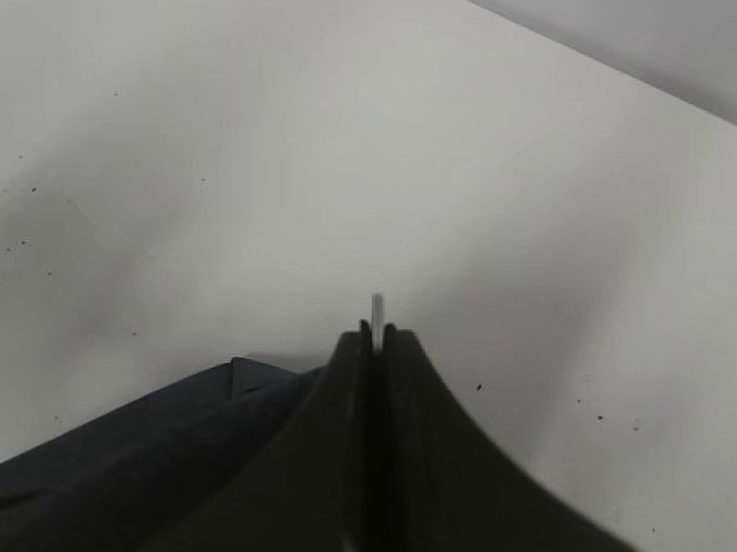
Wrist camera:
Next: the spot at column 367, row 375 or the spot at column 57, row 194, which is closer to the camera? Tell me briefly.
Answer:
The spot at column 367, row 375 is closer to the camera.
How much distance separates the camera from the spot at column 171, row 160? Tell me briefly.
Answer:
Its depth is about 31.2 centimeters.
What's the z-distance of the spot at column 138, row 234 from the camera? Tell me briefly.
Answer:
It's roughly 29.8 centimeters from the lens.
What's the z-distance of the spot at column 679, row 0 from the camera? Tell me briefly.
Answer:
The depth is 30.1 centimeters.
